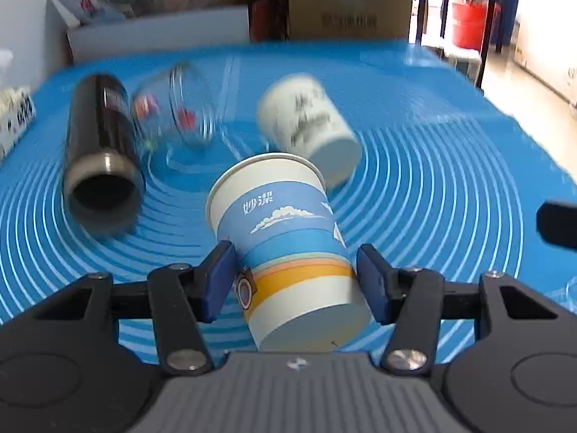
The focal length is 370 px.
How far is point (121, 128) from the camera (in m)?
0.287
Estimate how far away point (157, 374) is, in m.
0.056
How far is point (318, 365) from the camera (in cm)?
5.8
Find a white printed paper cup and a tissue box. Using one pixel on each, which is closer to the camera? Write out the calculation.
White printed paper cup: at (298, 292), depth ≈ 12.0 cm
Tissue box: at (5, 109), depth ≈ 34.4 cm
Comparison: 12.0 < 34.4
Closer to the camera: white printed paper cup
